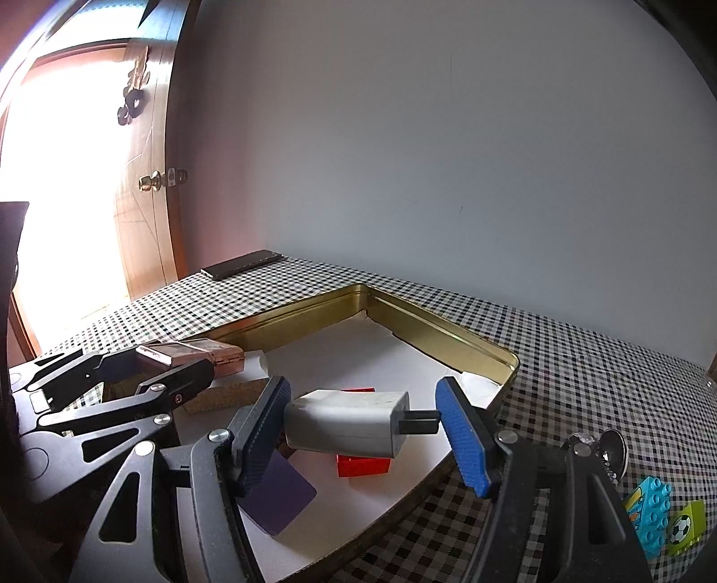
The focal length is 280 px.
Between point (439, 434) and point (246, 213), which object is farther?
point (246, 213)

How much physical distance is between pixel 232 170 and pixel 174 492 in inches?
28.48

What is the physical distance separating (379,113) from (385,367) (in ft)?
1.32

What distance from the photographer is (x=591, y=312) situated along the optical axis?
325 mm

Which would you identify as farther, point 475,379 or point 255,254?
point 255,254

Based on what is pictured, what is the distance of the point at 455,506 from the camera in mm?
132

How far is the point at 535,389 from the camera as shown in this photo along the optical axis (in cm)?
22.6

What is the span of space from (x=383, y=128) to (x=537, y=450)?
472 millimetres

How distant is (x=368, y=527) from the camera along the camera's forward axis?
0.08 m

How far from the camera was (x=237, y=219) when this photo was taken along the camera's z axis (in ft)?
2.10

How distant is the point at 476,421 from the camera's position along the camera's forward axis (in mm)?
79

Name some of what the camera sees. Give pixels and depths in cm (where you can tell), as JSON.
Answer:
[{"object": "blue brick", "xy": [652, 511]}, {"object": "purple card", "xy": [277, 498], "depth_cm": 11.1}, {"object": "case", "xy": [192, 354], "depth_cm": 14.0}, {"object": "white cork-based box", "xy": [224, 399], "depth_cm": 18.4}, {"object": "white charger plug", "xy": [345, 423], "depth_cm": 9.5}, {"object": "green football tile", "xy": [685, 522]}]

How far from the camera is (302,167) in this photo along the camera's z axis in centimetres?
49.1

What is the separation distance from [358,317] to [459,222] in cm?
22.4

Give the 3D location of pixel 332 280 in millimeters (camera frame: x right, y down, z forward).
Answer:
(-48, -45, 447)

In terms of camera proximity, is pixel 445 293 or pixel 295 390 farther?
pixel 445 293

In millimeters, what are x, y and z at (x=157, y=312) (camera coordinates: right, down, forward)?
(-303, 7, 326)

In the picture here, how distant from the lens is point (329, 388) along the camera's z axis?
22.3 cm
